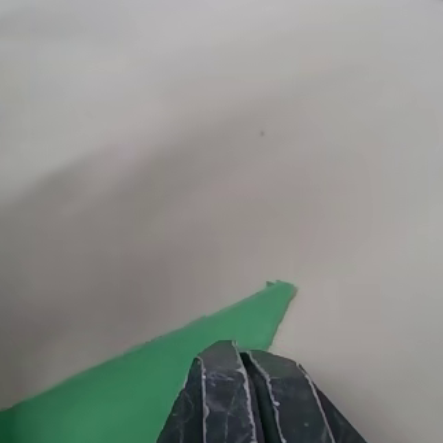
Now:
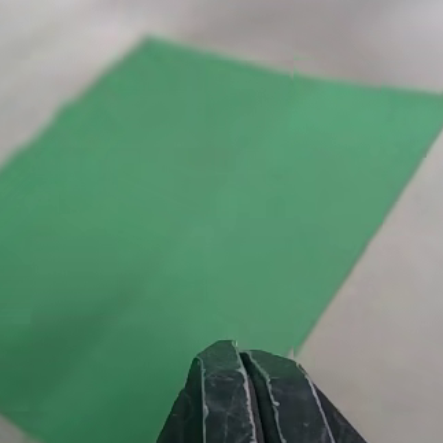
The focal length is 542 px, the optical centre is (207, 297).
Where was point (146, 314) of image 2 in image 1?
out of view
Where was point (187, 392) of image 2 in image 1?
on the gripper
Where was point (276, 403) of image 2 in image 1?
on the gripper
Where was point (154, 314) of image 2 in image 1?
out of view
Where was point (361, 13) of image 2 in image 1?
[178, 187]
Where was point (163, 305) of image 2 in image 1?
out of view
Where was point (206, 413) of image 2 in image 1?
on the gripper
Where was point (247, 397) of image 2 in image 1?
on the gripper
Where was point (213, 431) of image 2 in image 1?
on the gripper
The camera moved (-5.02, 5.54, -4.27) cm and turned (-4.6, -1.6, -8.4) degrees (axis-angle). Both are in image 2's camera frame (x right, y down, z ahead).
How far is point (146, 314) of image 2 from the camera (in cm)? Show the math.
Same point in image 1: out of view, so can't triangulate
Estimated depth ≈ 11.8 cm
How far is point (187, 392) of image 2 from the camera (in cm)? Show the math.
Same point in image 1: it moves with the camera, so can't triangulate
Estimated depth ≈ 7.5 cm
